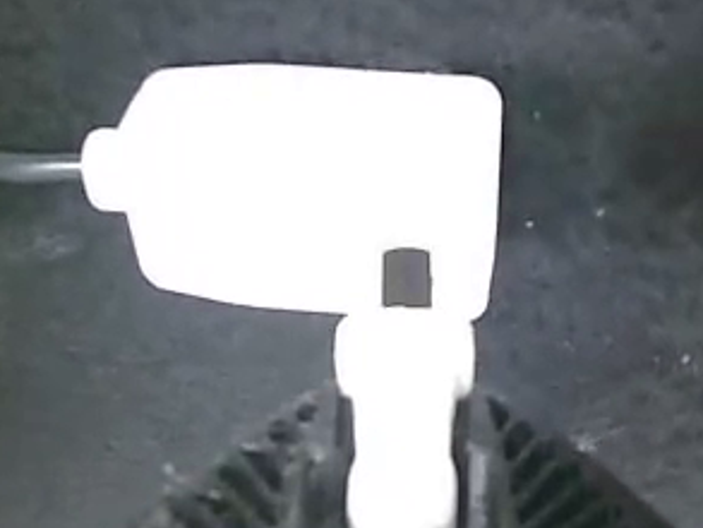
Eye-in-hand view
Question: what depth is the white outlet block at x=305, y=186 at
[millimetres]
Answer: 136 mm.

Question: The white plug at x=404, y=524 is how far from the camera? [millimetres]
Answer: 120 mm.

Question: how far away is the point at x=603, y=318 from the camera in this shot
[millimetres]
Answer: 168 mm.

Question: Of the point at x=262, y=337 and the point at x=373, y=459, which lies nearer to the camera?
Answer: The point at x=373, y=459.

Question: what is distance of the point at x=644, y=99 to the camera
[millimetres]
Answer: 142 mm.

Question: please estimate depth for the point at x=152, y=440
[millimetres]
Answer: 205 mm.

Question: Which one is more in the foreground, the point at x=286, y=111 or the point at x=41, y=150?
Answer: The point at x=286, y=111.

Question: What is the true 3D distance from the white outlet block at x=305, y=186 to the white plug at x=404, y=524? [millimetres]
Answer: 43 mm.

